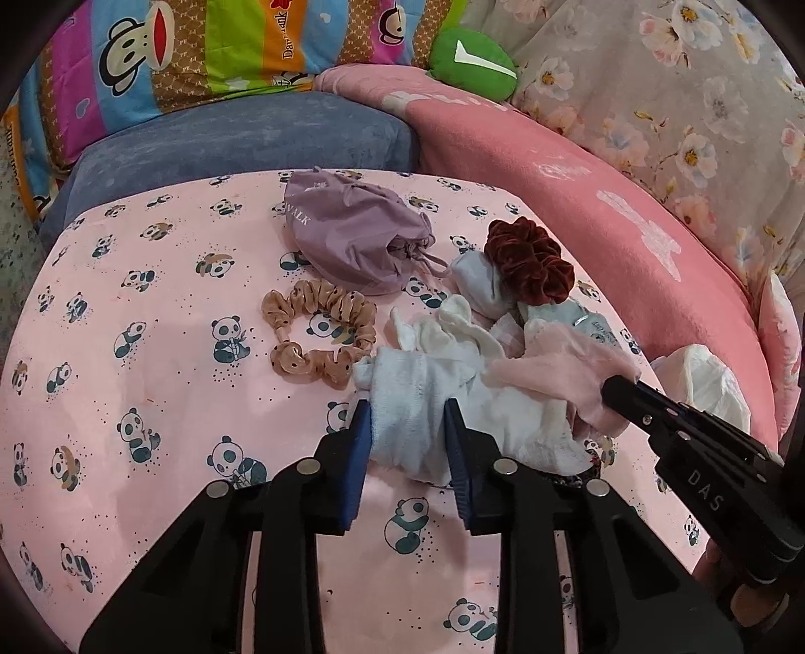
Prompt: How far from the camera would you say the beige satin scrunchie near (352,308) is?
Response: About 194 mm.

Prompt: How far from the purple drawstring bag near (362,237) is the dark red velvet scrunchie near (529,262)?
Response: Approximately 113 mm.

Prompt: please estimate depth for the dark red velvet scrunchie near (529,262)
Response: I'd say 196 mm.

